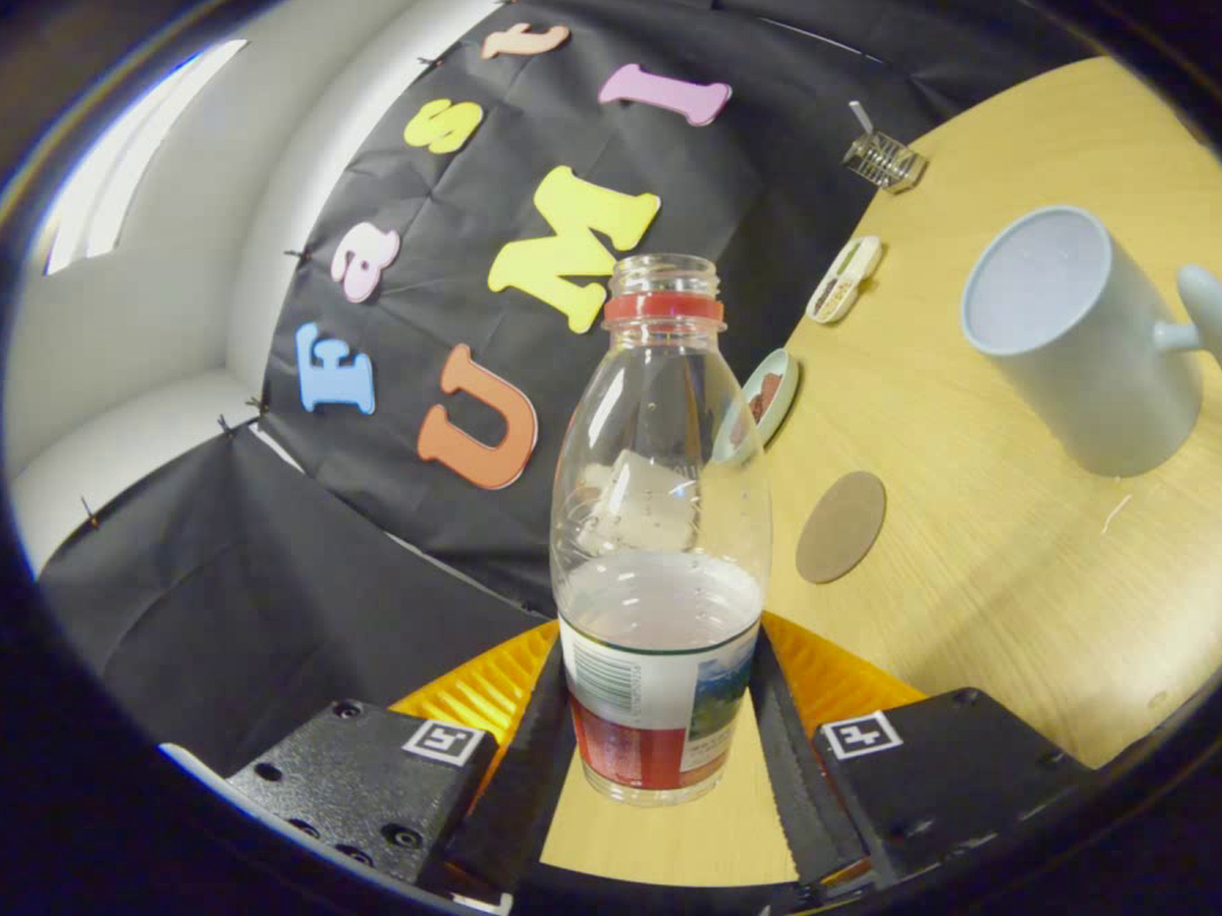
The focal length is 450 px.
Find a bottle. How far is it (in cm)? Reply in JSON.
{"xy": [662, 517], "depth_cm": 9.8}
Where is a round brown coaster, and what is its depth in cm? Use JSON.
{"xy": [838, 535], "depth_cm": 34.4}
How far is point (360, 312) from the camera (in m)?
0.99
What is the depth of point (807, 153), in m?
0.70
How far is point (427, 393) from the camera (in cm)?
98.5
